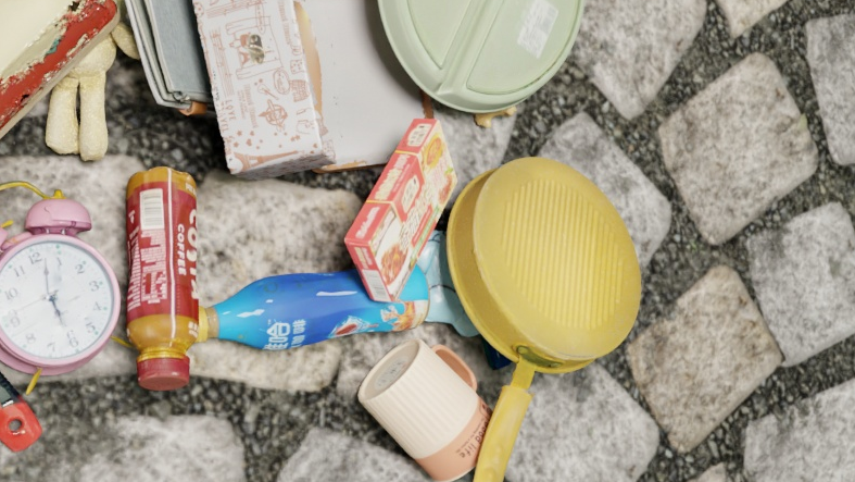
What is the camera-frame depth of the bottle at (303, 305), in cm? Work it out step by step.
Opposite edges: (206, 320), (428, 297)
Physical size across the view ≈ 19.3 cm
Apparent size = √((428 - 206)² + (320 - 297)²) = 223 px
Focal length ≈ 1000 px
Depth = focal length × physical size / apparent size = 1000 × 19.3 / 223 = 86.5 cm
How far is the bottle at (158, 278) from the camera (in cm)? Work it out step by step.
Opposite edges: (162, 166), (161, 390)
Physical size across the view ≈ 17.9 cm
Apparent size = √((162 - 161)² + (390 - 166)²) = 224 px
Depth = focal length × physical size / apparent size = 1000 × 17.9 / 224 = 79.9 cm
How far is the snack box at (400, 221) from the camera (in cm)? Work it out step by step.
Opposite edges: (442, 128), (364, 284)
Physical size across the view ≈ 14.9 cm
Apparent size = √((442 - 364)² + (284 - 128)²) = 174 px
Depth = focal length × physical size / apparent size = 1000 × 14.9 / 174 = 85.6 cm
